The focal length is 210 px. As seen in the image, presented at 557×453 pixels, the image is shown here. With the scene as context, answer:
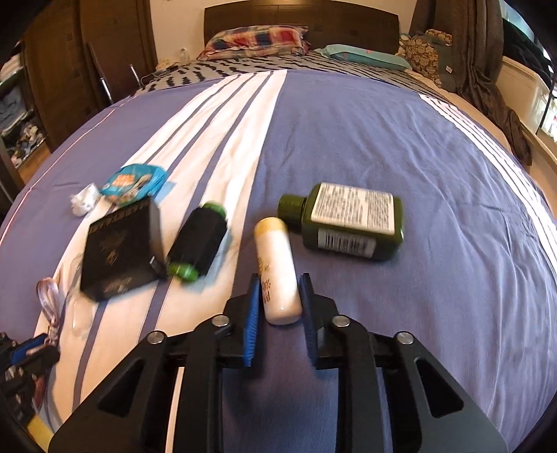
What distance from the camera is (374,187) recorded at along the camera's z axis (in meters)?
0.174

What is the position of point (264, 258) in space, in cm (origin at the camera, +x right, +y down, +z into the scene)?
(-0.8, 1.6, 12.0)

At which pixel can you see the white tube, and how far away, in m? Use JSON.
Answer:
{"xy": [277, 268], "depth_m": 0.113}

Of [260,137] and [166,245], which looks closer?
[166,245]

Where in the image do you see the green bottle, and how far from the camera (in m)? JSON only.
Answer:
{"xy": [352, 223], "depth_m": 0.116}

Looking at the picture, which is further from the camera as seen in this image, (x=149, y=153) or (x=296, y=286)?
(x=149, y=153)

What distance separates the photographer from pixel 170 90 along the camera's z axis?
0.524 metres

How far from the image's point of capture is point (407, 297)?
0.107 m

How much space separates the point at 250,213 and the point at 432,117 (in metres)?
0.494

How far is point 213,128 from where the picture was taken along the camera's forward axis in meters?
0.266

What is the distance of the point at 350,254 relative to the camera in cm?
13.1

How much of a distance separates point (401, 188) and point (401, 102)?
38.5 cm

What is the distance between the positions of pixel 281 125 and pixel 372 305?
0.235m

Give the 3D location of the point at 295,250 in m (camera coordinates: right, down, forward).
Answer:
(0.011, 0.013, 0.136)

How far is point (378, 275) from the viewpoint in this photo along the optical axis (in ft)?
0.394

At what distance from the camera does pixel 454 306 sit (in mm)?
98

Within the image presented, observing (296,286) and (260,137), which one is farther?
(260,137)

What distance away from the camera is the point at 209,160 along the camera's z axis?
0.210m

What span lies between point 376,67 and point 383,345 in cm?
137.4
